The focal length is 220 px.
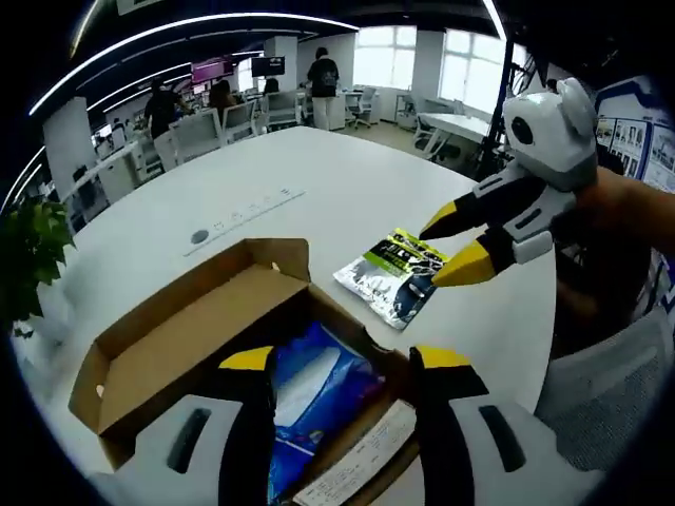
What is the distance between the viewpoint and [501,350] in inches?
8.66

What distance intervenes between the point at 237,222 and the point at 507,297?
1.627 ft

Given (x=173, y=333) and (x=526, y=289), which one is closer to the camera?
(x=173, y=333)

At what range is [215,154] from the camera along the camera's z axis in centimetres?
71.6

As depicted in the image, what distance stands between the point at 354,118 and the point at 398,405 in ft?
15.745

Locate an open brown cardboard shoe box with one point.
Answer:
[158, 352]

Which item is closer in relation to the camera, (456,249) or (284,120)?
(456,249)

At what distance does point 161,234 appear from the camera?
36.4 cm

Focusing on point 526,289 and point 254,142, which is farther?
point 254,142

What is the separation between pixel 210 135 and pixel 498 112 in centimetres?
207.4

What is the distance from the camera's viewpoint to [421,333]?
248mm

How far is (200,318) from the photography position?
7.56 inches

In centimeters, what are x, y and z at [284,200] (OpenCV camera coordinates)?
(-12.8, -10.5, 45.0)

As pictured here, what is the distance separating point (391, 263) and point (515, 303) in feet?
0.719

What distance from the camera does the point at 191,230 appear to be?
0.374 metres

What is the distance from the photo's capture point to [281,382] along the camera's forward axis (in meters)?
0.150

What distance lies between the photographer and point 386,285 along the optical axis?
11.80 inches

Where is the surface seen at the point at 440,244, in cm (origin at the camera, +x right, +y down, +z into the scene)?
(16.7, -1.2, 36.7)

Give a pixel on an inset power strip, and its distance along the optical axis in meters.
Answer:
[243, 209], 0.427 meters

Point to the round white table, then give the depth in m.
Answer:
(316, 179), 0.524 m
